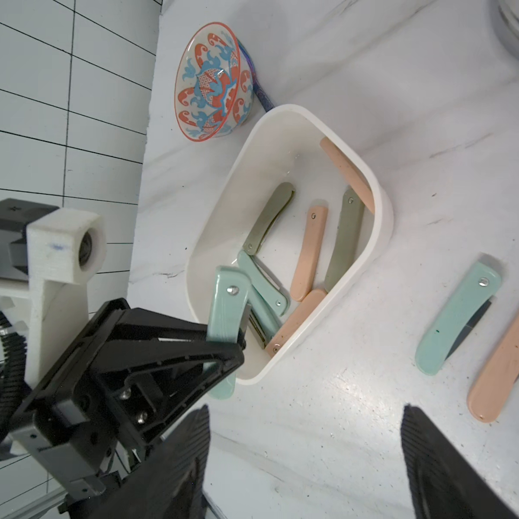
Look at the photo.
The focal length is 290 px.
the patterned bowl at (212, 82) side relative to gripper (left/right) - Left.
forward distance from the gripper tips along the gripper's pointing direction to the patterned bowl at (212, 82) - 37.6 centimetres.
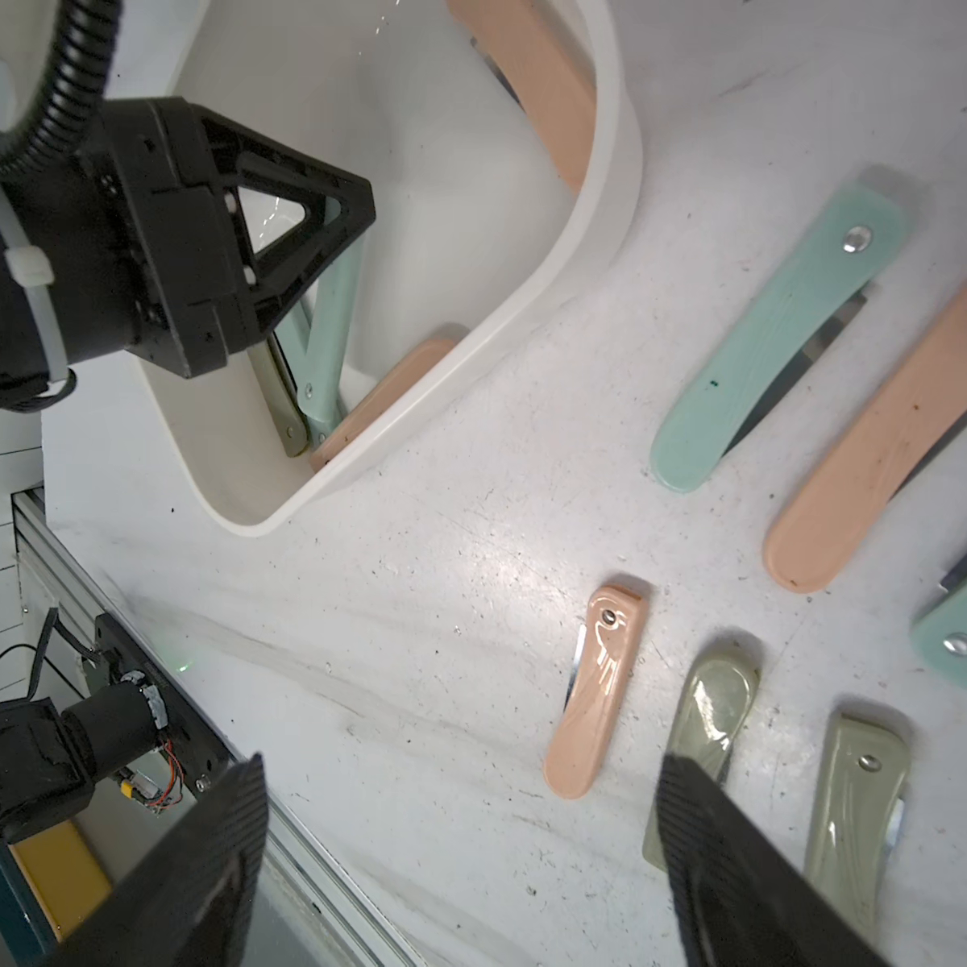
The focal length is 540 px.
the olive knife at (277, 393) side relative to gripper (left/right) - Left.
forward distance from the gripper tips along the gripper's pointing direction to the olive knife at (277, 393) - 22.4 centimetres.
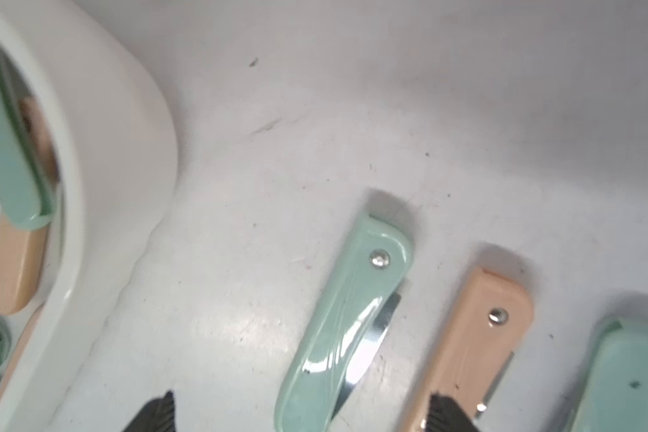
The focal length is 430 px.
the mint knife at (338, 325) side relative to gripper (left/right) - Right.
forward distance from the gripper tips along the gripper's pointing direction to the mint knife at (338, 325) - 5.5 centimetres.
